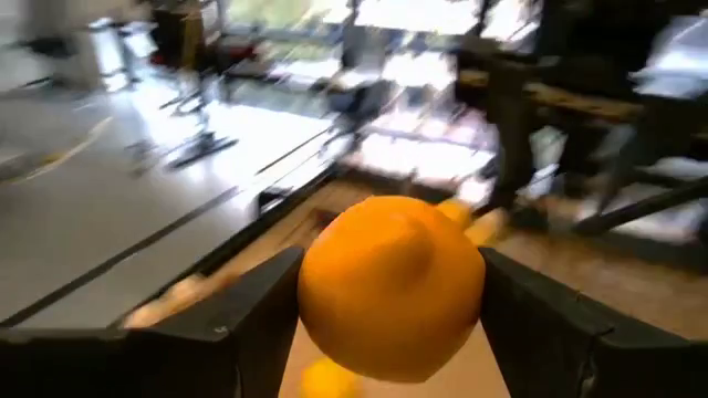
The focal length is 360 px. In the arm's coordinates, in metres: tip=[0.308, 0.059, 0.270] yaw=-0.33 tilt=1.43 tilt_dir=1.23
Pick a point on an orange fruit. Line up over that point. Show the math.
Orange fruit: at (392, 272)
Spot straight below the gripper: (390, 264)
Offset right in the image: about -0.003 m
Offset up in the image: about -0.022 m
Image right, in the arm's axes = (cos(yaw), sin(yaw)) = (cos(-0.33), sin(-0.33)) = (0.946, -0.324)
Image up, in the arm's axes = (-sin(yaw), cos(yaw)) = (0.324, 0.946)
Move = offset right * image right + offset up * image up = -0.003 * (0.946, -0.324) + (-0.022) * (0.324, 0.946) = (-0.010, -0.020) m
Goal = tip + move = (0.308, 0.059) + (-0.010, -0.020) = (0.298, 0.039) m
Distance to move = sqrt((-0.010)^2 + (-0.020)^2) = 0.022 m
Already lined up (within 0.02 m)? 0.022 >= 0.02, so no
